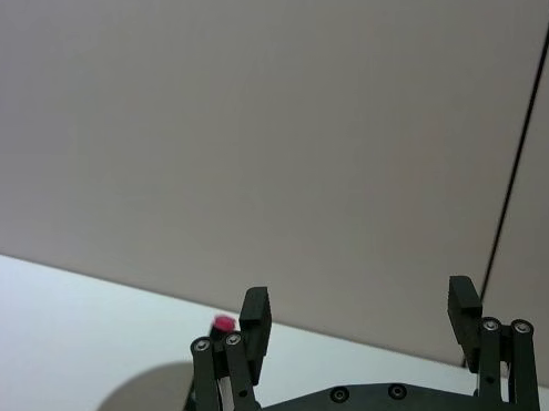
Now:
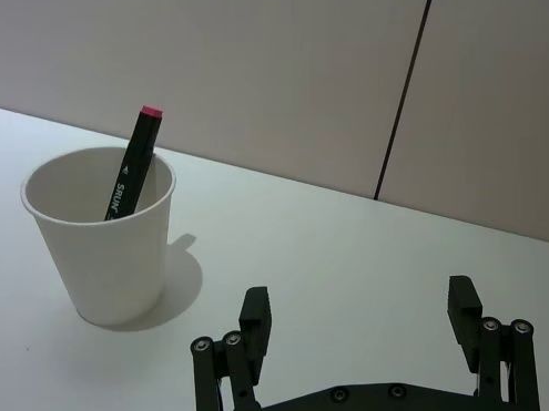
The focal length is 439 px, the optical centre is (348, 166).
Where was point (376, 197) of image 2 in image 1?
hidden
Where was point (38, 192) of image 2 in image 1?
out of view
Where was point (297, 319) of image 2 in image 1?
out of view
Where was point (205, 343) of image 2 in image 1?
on the gripper
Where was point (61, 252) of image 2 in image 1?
out of view
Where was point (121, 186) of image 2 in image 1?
out of view
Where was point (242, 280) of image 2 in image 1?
out of view
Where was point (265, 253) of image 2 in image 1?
out of view
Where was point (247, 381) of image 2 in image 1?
on the gripper
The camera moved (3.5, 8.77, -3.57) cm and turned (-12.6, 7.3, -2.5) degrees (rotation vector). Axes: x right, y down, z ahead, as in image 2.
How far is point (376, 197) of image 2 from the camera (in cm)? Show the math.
Match in image 1: hidden, so can't triangulate
Depth by eye ≈ 52.5 cm
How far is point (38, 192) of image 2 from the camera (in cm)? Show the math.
Match in image 1: out of view, so can't triangulate
Depth by eye ≈ 28.5 cm
